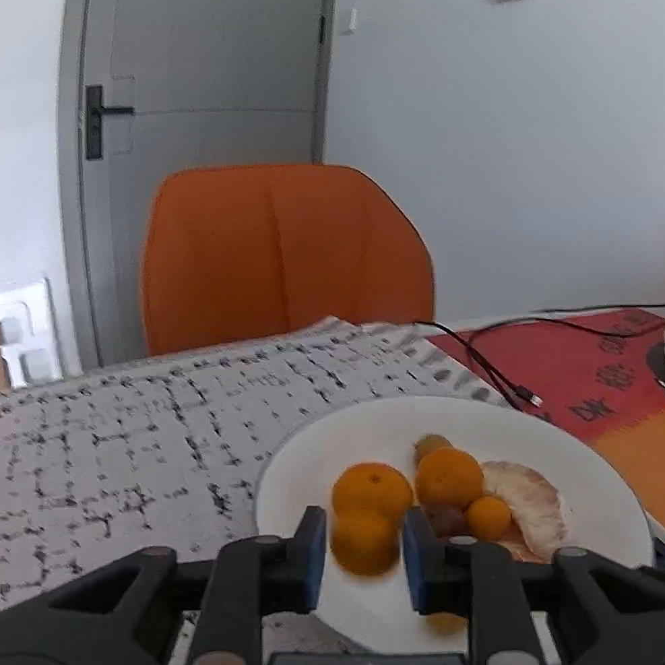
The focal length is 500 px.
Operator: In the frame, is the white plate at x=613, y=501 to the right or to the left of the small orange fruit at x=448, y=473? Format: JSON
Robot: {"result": "right"}
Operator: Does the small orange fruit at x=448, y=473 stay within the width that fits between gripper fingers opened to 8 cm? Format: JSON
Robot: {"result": true}
